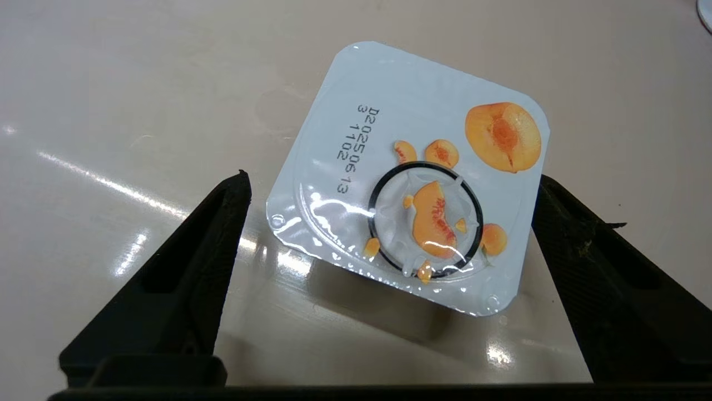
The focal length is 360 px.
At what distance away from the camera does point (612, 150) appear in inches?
6.85

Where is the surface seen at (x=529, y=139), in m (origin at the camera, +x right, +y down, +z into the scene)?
(0.048, -0.017, 0.101)

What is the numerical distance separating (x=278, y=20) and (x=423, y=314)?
6.51 inches

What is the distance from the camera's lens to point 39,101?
0.558 ft

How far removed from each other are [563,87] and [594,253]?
5.29 inches

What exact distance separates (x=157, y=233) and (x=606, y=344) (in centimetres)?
15.5

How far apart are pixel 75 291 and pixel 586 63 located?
26.2 centimetres

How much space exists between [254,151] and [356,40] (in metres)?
0.082

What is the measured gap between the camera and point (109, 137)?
0.165m

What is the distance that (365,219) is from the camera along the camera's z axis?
9.0 cm

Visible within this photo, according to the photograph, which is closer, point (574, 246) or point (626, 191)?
point (574, 246)

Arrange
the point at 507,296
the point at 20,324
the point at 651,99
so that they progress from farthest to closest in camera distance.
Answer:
the point at 651,99 > the point at 20,324 > the point at 507,296

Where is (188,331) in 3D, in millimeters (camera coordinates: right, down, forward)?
(-34, 26, 74)

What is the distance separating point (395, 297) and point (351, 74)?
0.086 meters

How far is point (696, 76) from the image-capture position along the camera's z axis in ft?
0.632

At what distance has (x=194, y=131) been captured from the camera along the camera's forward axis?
0.551 ft

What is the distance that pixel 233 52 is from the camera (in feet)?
0.609

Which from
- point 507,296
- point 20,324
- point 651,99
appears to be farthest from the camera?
point 651,99

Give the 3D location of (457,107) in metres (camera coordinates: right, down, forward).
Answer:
(0.029, -0.027, 0.104)

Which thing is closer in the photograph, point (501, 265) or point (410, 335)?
point (501, 265)

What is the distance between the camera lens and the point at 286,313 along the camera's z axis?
0.462 ft

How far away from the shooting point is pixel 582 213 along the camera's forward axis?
0.095 metres

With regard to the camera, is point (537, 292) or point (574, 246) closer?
point (574, 246)
